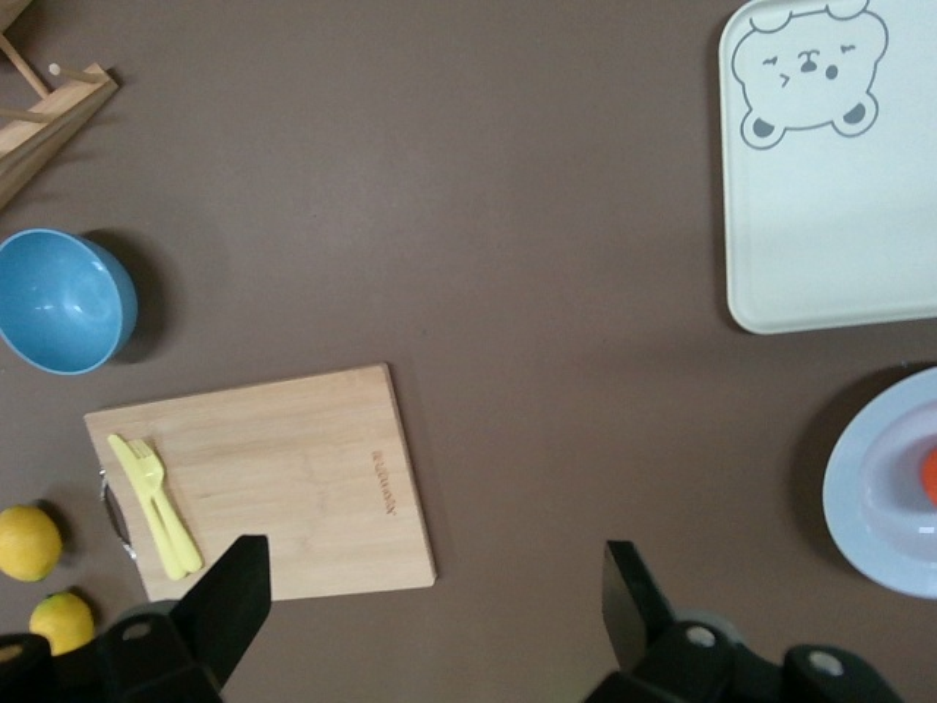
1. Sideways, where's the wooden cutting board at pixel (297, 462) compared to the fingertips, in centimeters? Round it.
17 centimeters left
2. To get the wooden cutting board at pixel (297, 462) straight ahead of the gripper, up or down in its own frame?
down
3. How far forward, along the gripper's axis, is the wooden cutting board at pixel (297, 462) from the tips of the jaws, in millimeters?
397 millimeters
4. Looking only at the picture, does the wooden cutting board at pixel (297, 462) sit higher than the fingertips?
yes
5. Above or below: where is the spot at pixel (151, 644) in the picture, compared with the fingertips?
below
